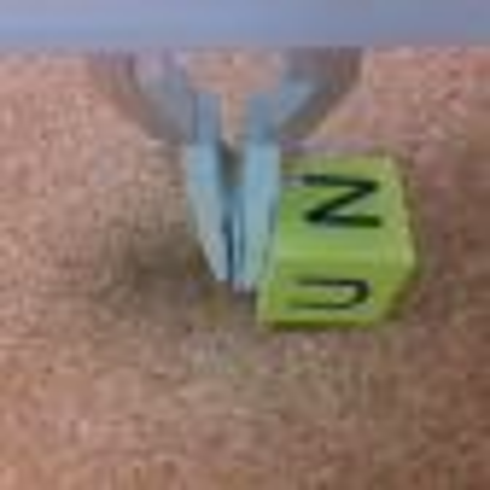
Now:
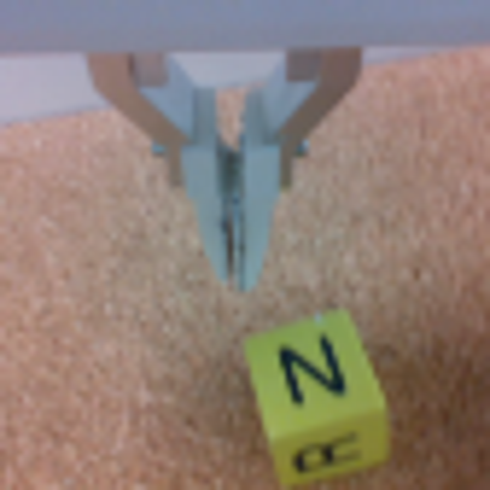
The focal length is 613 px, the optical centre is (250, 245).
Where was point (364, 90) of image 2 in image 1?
out of view
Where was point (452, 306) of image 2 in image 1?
out of view
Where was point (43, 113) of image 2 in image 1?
out of view
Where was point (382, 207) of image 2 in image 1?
out of view
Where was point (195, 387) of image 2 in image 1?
out of view
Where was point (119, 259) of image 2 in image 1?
out of view
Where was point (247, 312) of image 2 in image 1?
out of view
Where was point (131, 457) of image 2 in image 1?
out of view
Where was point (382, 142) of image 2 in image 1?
out of view
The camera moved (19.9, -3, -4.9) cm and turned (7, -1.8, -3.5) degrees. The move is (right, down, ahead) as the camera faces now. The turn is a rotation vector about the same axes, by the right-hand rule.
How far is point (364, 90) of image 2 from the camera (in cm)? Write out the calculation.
Match in image 1: out of view, so can't triangulate
Depth ≈ 32.6 cm
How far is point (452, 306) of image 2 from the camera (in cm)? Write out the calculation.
Match in image 1: out of view, so can't triangulate
Depth ≈ 22.8 cm
